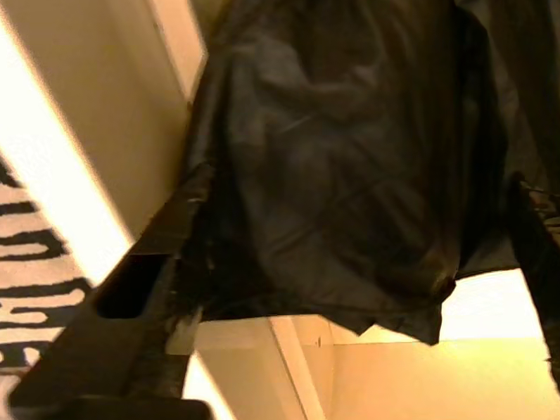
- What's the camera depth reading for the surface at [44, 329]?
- 861 millimeters
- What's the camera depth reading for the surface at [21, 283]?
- 788 millimeters
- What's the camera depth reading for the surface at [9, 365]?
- 956 millimeters
